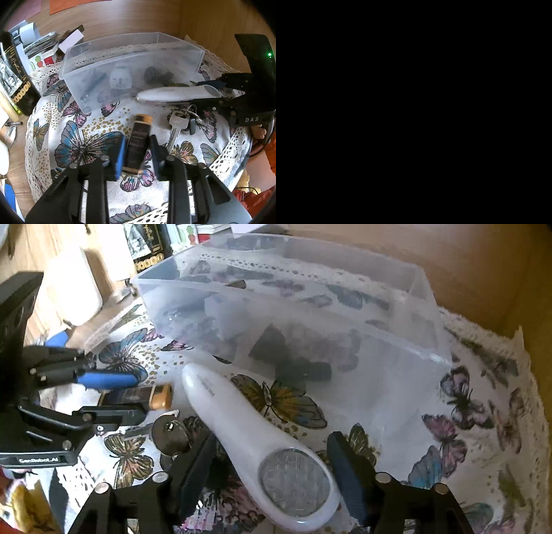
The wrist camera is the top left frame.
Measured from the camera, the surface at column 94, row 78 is 0.111 m away.
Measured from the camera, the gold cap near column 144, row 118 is 0.132 m away.
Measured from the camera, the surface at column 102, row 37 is 0.287 m away.
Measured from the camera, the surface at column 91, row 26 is 0.235 m away.
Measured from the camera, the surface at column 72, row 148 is 0.111 m away.
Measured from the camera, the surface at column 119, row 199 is 0.080 m away.
